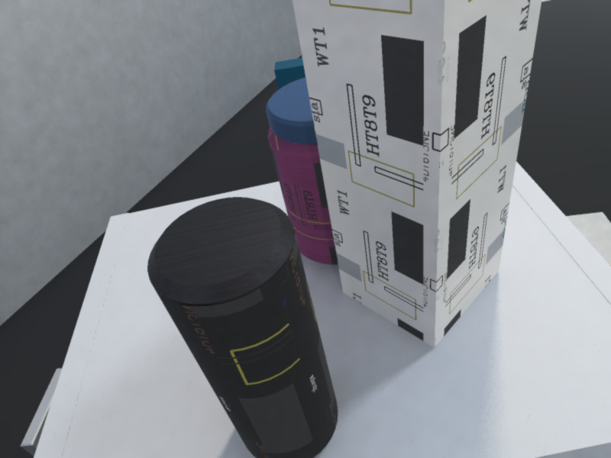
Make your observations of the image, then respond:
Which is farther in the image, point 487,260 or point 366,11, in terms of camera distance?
point 487,260

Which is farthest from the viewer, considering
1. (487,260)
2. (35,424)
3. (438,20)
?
(35,424)

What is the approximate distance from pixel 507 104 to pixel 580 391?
149 mm

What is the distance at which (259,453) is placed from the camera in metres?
0.221

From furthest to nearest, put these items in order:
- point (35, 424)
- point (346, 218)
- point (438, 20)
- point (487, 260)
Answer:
point (35, 424) → point (487, 260) → point (346, 218) → point (438, 20)

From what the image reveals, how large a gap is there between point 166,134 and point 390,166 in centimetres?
314.4

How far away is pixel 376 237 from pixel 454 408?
0.318 ft

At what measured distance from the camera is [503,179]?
0.239m

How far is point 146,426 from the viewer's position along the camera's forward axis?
0.258 m

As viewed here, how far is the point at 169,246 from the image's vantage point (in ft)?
0.526

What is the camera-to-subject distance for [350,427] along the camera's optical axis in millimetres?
238

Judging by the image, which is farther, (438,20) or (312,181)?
(312,181)

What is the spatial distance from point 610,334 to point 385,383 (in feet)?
0.415

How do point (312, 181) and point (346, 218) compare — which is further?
point (312, 181)

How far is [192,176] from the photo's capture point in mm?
3139

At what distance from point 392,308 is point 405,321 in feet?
0.034

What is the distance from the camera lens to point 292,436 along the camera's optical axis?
205 mm

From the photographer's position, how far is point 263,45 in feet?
12.824

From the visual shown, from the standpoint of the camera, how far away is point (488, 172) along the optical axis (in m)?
0.221

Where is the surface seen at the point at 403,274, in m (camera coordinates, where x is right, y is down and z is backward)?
(0.052, 0.024, -0.243)

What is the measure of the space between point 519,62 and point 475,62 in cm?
4.2

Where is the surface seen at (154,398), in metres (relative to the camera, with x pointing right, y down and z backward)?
(-0.089, 0.100, -0.270)

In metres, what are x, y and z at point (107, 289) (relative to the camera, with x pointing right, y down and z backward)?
(-0.150, 0.046, -0.346)
